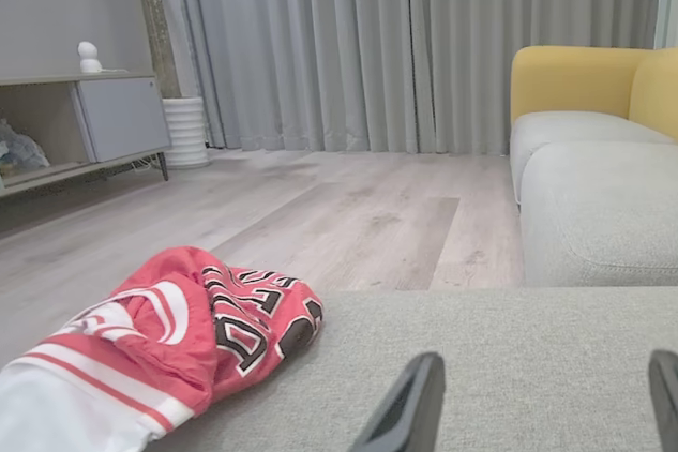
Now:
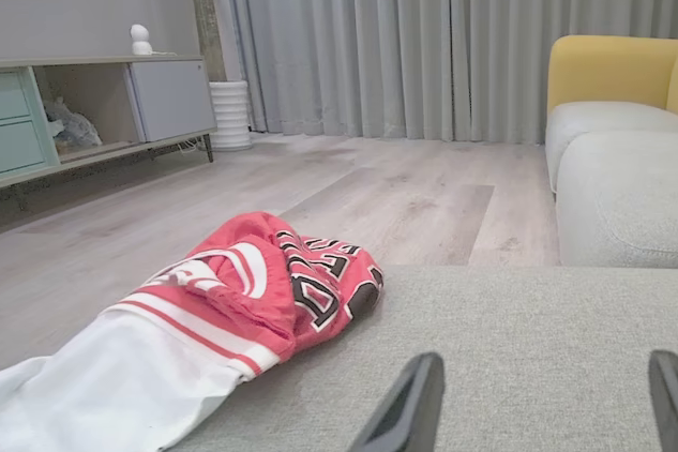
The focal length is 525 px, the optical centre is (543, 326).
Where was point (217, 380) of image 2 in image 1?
[128, 438]
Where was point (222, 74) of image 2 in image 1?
[176, 90]
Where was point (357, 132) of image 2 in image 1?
[318, 146]
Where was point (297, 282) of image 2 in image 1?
[220, 323]
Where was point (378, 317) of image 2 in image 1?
[314, 354]
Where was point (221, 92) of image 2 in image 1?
[175, 109]
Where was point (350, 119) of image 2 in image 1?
[311, 133]
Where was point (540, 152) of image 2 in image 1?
[505, 163]
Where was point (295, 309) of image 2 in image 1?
[216, 353]
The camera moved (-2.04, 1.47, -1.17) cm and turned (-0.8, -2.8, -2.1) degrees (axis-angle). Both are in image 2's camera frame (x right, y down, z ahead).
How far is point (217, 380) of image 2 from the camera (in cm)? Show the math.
Match in image 1: (128, 438)
Lens distortion: too large to triangulate
Depth ≈ 25.7 cm
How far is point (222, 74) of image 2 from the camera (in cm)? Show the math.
Match in image 1: (176, 90)
Lens distortion: too large to triangulate
Depth ≈ 285.0 cm
